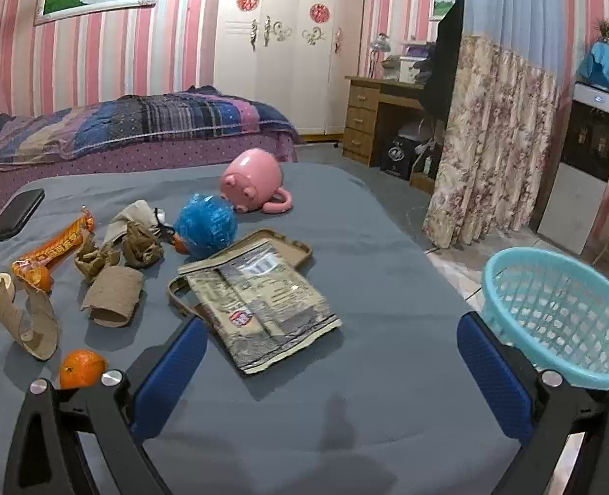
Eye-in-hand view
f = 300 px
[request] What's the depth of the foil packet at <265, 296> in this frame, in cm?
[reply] 25.0 centimetres.
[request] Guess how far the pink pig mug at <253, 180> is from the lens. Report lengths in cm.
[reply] 38.9 centimetres.
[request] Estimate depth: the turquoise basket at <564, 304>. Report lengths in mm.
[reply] 332 millimetres.
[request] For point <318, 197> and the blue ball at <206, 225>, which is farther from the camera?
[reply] Point <318, 197>.
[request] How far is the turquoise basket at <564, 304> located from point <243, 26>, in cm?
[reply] 284.2 centimetres.
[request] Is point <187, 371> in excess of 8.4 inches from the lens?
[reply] No.
